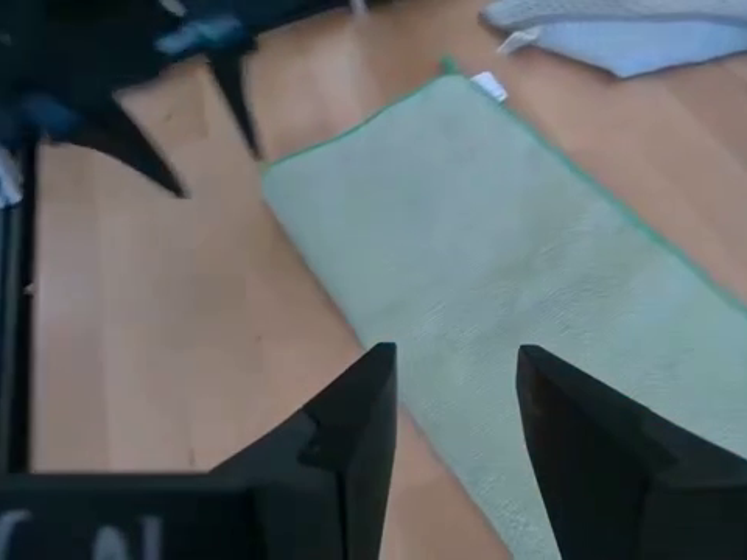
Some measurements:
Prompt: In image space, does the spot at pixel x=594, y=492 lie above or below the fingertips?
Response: below

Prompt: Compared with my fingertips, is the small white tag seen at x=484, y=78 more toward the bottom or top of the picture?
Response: top

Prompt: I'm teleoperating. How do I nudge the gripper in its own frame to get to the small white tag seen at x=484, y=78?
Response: right: 4.1 centimetres; up: 6.4 centimetres; forward: 32.9 centimetres

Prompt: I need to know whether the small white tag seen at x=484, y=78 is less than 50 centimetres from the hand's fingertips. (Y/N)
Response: Y

